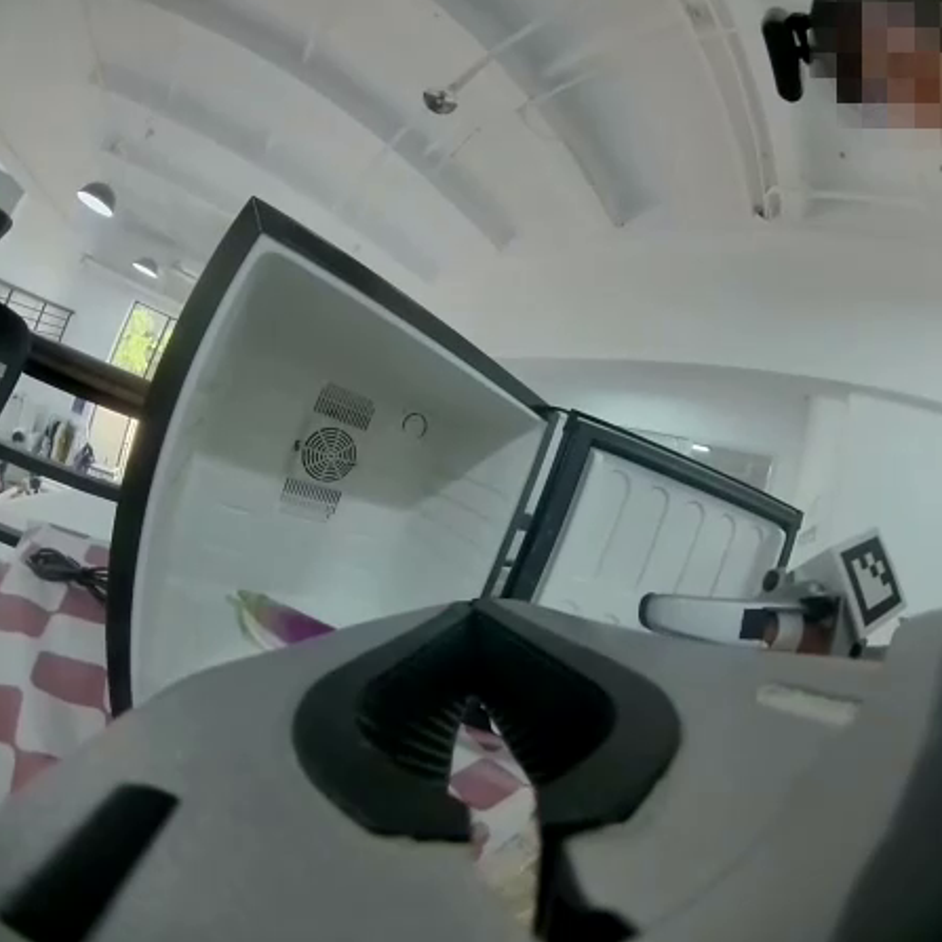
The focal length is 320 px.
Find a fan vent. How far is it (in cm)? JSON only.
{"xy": [329, 456], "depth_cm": 46.7}
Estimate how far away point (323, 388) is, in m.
0.441
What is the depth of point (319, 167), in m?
2.504
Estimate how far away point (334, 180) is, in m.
2.674
